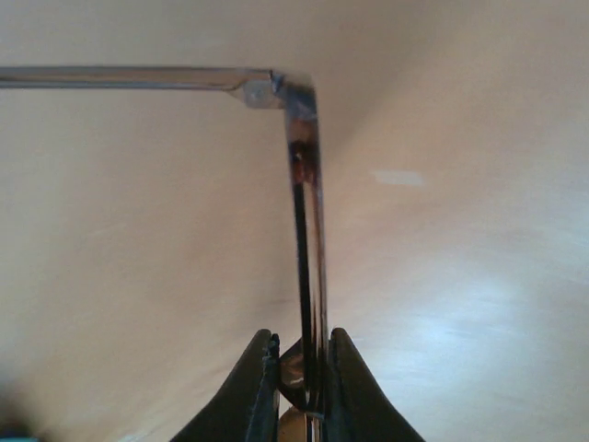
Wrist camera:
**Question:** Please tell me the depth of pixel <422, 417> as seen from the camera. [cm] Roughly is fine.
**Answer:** It's roughly 16 centimetres from the lens.

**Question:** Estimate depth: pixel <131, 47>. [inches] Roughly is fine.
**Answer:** It's 6 inches away.

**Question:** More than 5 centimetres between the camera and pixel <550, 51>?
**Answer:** yes

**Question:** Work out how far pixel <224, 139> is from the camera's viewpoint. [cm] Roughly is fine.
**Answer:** I'd say 15 centimetres.

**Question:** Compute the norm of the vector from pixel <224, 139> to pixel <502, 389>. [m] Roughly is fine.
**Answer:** 0.15 metres or so.

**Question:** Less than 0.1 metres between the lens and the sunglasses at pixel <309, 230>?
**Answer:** no

